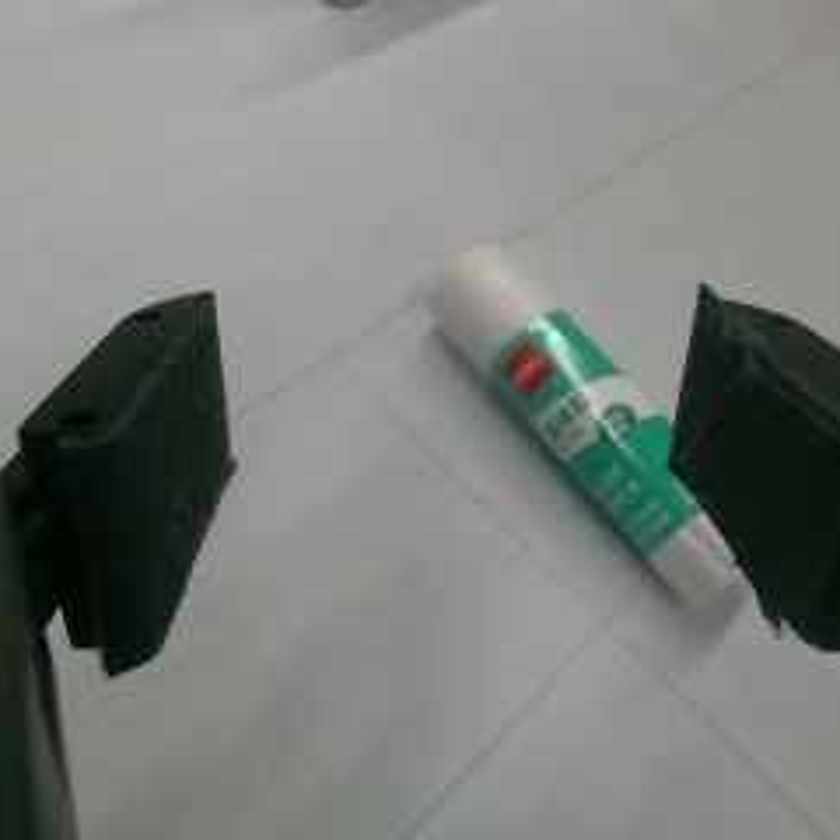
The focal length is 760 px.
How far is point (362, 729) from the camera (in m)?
0.15
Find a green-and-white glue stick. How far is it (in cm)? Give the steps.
Position in the image: (589, 414)
Opposite edges: (455, 263), (734, 577)
Apparent size = √((734 − 455)² + (577 − 263)²) = 420 px
Real size ≈ 9.4 cm
Distance from the camera = focal length × real size / apparent size = 760 × 9.4 / 420 = 17.0 cm
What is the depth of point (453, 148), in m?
0.24
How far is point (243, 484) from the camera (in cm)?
17.2
